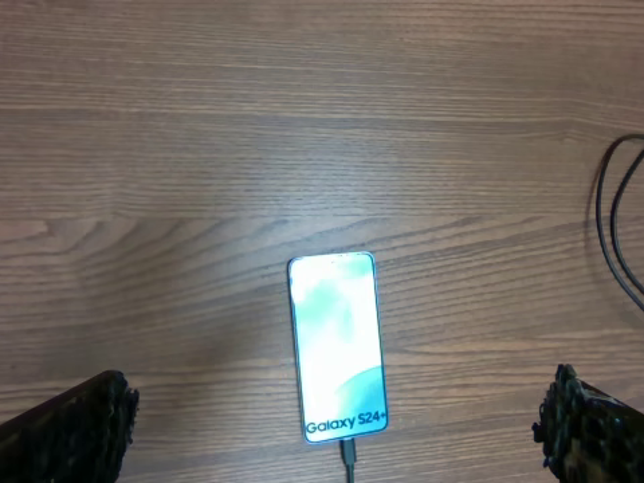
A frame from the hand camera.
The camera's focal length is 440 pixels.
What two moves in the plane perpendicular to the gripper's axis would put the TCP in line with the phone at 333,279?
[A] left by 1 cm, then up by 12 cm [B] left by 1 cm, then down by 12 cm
B
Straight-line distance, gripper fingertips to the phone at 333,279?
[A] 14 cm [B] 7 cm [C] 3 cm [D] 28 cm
D
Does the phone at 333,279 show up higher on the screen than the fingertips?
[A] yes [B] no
A
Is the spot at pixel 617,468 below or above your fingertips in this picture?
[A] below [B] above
A
